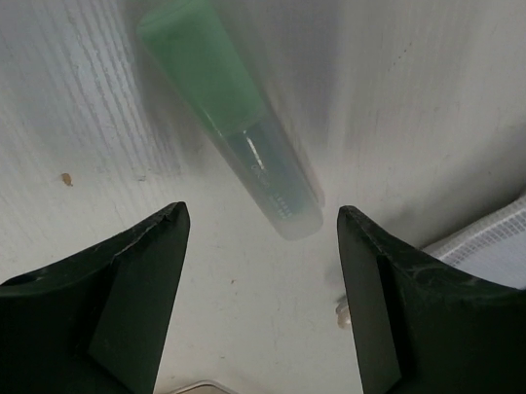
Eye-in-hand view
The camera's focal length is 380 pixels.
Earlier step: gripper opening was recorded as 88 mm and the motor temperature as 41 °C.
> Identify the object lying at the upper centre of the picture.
A green and grey marker-like stick
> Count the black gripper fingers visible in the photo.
There are two black gripper fingers.
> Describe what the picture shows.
A green and translucent grey marker-like stick lies on a pale wood-grain surface between two black gripper fingers, with a light textured object partly visible at the right edge.
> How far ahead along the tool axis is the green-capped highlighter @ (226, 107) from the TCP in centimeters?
1.7
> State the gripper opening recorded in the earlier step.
The recorded gripper opening was 88 mm.
